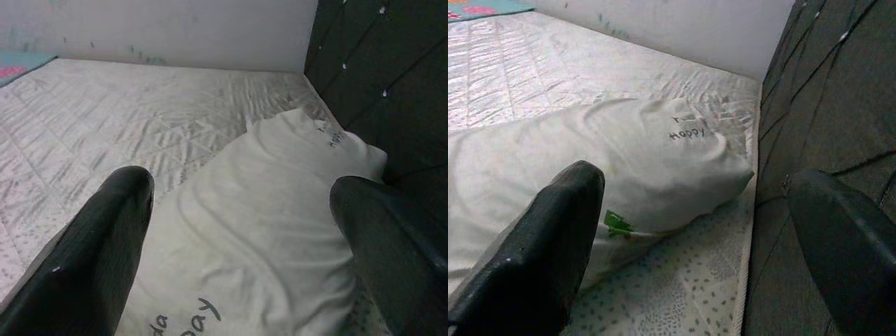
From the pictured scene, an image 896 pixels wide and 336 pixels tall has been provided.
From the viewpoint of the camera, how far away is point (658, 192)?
0.405 metres

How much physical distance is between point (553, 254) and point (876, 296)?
0.069 m

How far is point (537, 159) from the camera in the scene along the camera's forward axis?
1.187ft

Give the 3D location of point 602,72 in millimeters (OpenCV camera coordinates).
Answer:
(-240, -320, 981)

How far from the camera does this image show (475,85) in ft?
2.492

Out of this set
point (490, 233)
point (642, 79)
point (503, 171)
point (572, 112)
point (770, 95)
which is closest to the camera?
point (490, 233)

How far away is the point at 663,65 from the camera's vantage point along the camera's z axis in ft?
3.749

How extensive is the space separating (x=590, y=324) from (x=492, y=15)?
1.346 m

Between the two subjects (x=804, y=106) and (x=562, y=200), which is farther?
(x=804, y=106)

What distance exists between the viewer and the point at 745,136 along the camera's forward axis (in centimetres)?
84.0

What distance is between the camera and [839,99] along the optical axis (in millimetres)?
367

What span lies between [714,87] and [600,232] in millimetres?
850

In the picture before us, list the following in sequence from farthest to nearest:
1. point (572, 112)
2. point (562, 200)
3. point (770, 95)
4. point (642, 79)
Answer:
point (642, 79) > point (770, 95) > point (572, 112) > point (562, 200)

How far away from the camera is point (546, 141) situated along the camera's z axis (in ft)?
1.282

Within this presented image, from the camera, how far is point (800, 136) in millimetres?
477

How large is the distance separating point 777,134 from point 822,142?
0.255 meters

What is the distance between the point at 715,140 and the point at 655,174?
0.170 m

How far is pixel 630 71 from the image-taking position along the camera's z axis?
1.036m

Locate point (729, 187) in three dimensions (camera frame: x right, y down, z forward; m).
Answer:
(0.100, 0.036, 0.500)

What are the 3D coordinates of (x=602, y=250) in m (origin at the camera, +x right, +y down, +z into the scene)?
(-0.083, 0.101, 0.346)

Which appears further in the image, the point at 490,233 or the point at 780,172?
the point at 780,172

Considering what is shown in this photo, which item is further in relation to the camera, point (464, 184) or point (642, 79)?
point (642, 79)

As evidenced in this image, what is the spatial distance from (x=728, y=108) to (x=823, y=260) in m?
0.909
